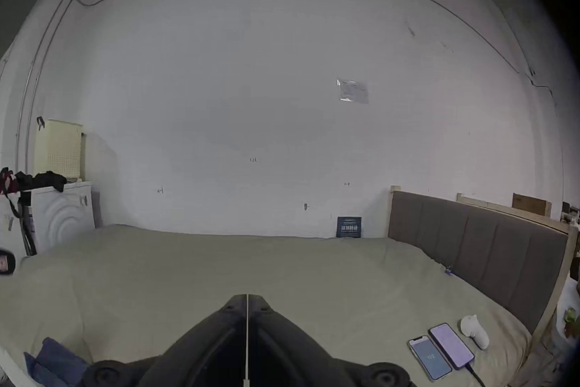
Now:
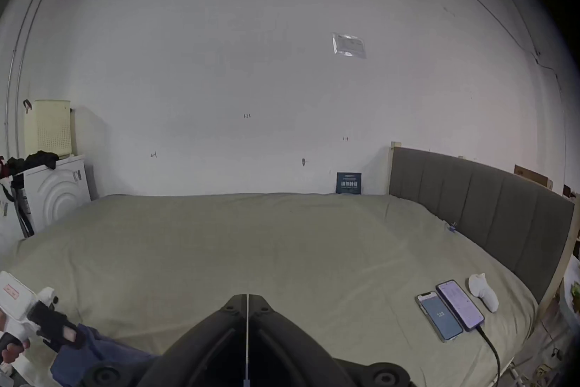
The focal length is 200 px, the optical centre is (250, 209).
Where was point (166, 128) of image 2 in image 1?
[175, 165]
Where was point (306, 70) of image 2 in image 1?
[311, 116]
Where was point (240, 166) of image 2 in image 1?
[244, 208]
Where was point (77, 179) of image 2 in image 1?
[83, 204]
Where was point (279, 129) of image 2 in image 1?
[283, 173]
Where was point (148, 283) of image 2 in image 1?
[155, 322]
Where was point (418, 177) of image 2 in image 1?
[415, 221]
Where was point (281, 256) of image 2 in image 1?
[282, 302]
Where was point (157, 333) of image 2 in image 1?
hidden
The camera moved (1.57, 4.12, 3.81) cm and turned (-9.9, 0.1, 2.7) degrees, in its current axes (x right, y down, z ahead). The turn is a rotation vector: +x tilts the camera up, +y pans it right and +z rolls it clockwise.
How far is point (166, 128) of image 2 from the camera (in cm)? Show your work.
Match in image 1: (175, 165)
Lens distortion: too large to triangulate
Depth by eye ≈ 114.9 cm
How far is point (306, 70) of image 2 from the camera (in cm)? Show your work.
Match in image 1: (311, 116)
Lens distortion: too large to triangulate
Depth by eye ≈ 97.7 cm
